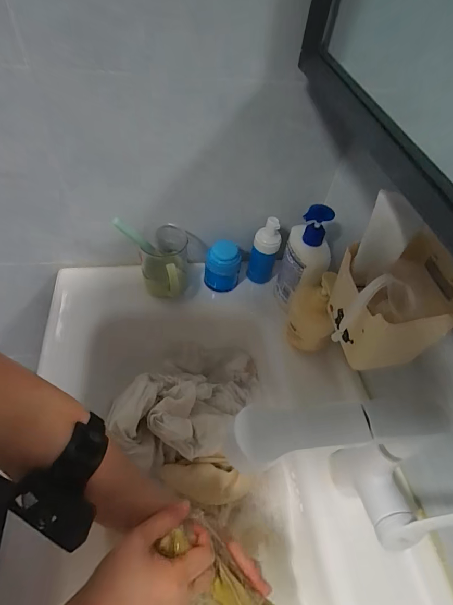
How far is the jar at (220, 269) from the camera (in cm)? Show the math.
Edges: (222, 239), (222, 292)
Actual span ≈ 10.1 cm
Apparent span = 292 - 239 = 53 px
Focal length ≈ 340 px
Depth = focal length · actual span / apparent span = 340 · 10.1 / 53 = 64.8 cm
